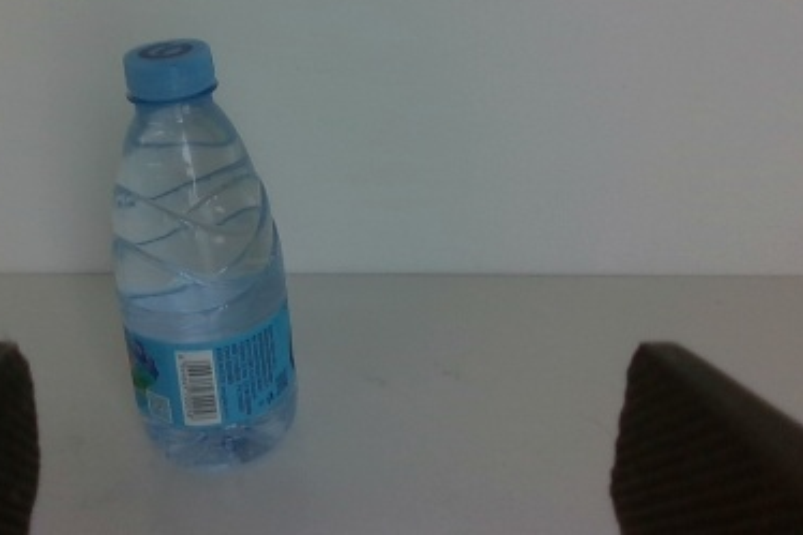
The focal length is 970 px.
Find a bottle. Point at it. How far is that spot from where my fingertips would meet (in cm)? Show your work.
Where the fingertips would meet: at (325, 415), depth ≈ 11.9 cm
Bottle: at (205, 256), depth ≈ 36.6 cm
Ahead = object depth - fingertip depth = 36.6 - 11.9 = 24.7 cm
Right of the fingertips ≈ -3.0 cm
Down from the fingertips ≈ 0.7 cm
Straight-line distance = √(ahead² + right² + down²) = √(24.7² + (-3.0)² + 0.7²) = 24.9 cm
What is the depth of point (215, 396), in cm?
38.0
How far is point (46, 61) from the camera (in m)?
0.500
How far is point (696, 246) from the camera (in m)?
0.496
